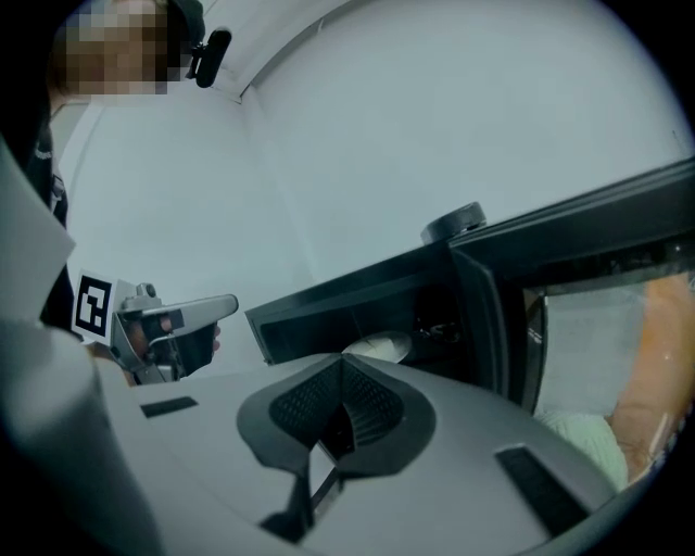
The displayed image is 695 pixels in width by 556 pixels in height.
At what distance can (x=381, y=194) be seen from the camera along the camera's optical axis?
1.981 feet

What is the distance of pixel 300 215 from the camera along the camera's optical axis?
0.796 m

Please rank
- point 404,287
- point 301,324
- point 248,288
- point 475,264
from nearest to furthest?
point 475,264 < point 404,287 < point 301,324 < point 248,288

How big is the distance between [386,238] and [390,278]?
51.5cm

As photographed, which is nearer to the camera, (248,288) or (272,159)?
(248,288)

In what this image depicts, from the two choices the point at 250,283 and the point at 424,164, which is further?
the point at 250,283

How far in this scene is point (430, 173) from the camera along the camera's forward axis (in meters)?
0.506

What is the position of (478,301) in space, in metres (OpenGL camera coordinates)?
(0.066, -0.013, -0.070)

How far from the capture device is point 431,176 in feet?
1.664

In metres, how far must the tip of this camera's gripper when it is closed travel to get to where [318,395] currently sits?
0.032

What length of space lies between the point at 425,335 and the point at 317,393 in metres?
0.164

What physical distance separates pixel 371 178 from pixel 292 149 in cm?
52.0

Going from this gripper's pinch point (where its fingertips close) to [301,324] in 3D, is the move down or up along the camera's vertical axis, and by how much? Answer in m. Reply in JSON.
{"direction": "down", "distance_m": 0.056}

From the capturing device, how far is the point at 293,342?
324mm

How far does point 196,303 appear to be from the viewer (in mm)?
135

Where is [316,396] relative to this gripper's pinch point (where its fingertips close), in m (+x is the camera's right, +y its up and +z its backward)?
(-0.010, -0.015, 0.028)

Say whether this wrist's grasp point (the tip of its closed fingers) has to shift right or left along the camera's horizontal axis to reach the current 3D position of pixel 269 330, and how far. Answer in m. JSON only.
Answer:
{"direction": "left", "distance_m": 0.144}

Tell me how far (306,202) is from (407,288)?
76.9 cm

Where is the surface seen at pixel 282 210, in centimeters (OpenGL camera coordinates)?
(-36.0, 36.3, -84.3)

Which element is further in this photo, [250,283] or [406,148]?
[250,283]

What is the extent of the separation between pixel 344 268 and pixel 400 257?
599 mm

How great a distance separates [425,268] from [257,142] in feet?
4.350

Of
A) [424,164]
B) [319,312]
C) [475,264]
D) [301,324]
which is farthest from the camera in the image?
[424,164]

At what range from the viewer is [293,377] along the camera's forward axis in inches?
2.98

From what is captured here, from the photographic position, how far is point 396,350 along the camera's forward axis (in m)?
0.278

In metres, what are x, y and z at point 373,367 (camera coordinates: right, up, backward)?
(0.015, -0.053, -0.087)

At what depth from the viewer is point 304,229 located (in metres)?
0.798
